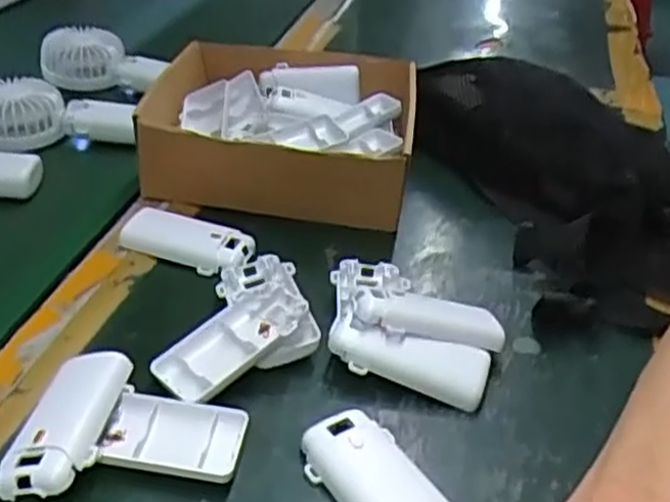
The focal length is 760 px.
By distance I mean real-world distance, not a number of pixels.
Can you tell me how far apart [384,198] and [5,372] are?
0.983 ft

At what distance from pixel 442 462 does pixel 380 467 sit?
39 millimetres

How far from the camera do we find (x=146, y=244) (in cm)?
55.1

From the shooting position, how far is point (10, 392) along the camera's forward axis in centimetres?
42.5

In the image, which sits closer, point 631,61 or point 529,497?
point 529,497

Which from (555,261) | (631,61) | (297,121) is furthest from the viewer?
(631,61)

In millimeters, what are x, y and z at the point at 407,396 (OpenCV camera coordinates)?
(43, 85, 450)

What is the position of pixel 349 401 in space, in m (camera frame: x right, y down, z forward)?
(0.008, 0.089, 0.450)

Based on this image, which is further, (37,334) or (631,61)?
(631,61)

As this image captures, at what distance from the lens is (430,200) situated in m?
0.643

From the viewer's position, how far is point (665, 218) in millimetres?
581

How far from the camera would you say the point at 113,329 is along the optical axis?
0.468 metres

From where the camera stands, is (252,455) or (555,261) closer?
(252,455)

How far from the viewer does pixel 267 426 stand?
1.366 ft

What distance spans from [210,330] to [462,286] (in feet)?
0.629

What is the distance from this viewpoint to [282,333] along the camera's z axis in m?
0.445

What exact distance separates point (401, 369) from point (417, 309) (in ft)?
0.133

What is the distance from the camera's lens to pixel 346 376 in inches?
18.00

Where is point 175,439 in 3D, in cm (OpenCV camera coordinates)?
(-8.2, 9.7, 39.0)

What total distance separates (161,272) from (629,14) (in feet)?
3.122

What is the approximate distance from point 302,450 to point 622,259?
27.4 cm

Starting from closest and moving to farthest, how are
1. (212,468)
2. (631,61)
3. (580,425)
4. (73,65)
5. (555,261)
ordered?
(212,468) < (580,425) < (555,261) < (73,65) < (631,61)

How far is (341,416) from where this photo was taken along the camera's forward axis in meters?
0.411
